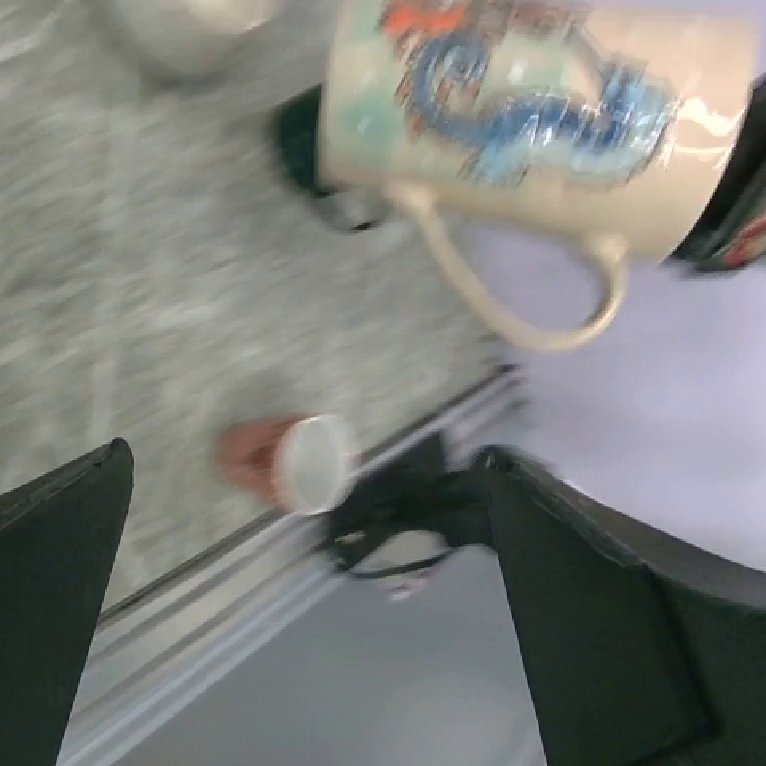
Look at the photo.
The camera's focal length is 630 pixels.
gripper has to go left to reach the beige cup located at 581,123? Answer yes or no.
No

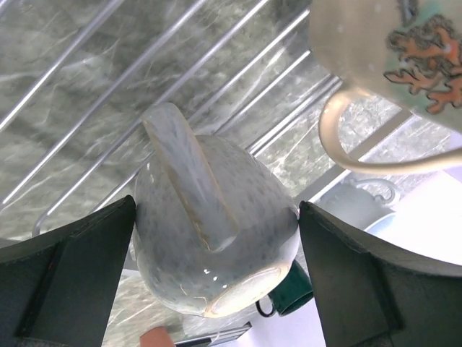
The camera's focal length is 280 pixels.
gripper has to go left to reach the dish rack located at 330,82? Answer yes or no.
No

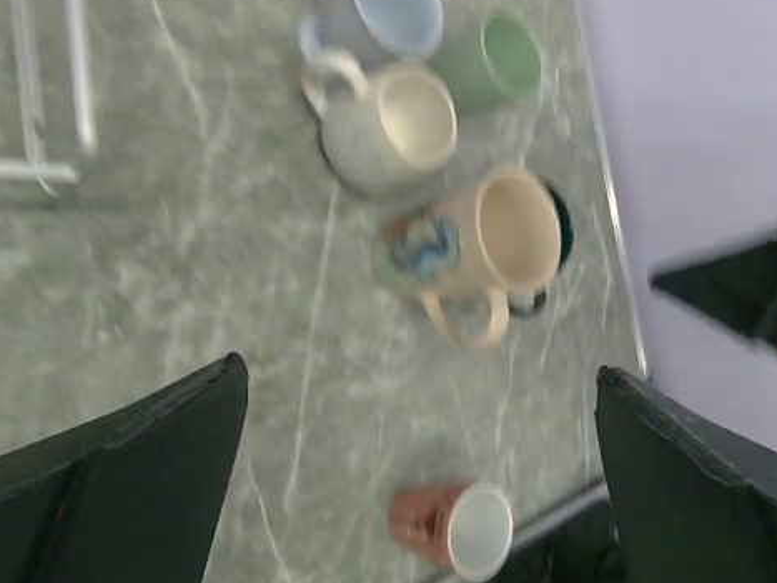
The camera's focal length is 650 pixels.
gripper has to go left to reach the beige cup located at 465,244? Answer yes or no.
No

